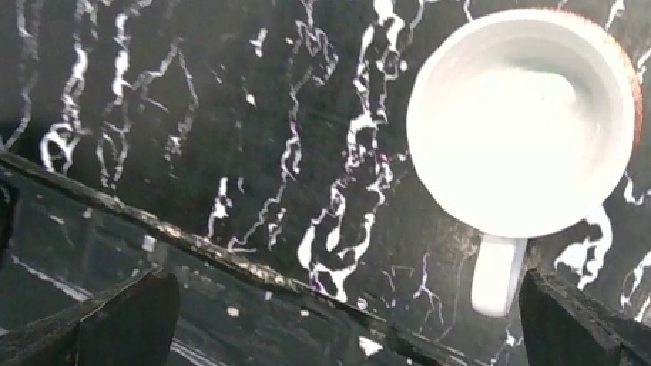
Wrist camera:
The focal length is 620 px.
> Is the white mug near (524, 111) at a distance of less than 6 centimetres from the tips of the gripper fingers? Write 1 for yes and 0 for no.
0
